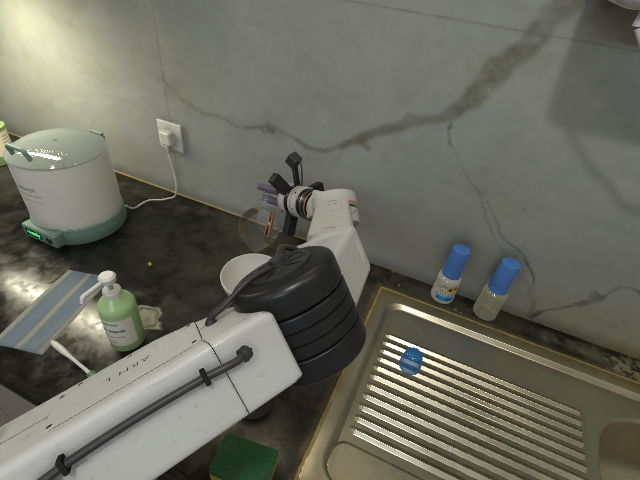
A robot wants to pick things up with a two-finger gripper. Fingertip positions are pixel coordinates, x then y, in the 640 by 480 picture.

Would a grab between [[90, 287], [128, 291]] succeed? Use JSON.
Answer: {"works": true}

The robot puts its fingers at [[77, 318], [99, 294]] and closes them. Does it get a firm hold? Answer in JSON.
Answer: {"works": false, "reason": "finger_hits_object"}

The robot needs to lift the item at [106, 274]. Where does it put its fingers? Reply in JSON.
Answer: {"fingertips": [[75, 308], [124, 283]]}

